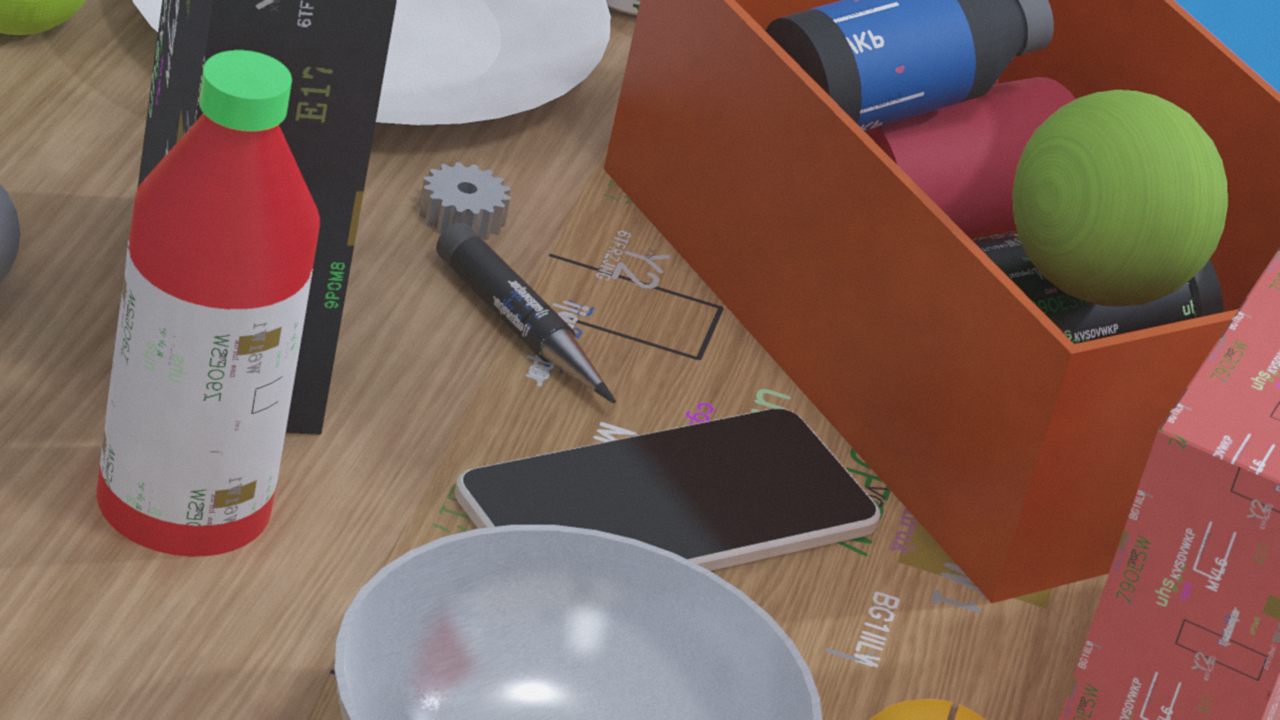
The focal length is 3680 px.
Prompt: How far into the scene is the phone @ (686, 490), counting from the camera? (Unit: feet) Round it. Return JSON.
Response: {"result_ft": 5}

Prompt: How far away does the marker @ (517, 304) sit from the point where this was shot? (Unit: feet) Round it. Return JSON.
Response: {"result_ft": 5}

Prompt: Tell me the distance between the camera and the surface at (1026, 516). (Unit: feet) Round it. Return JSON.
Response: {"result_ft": 5}

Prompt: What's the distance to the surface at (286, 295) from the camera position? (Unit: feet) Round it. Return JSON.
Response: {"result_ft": 4}

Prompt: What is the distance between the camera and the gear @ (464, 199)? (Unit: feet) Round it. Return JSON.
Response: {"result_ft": 5}

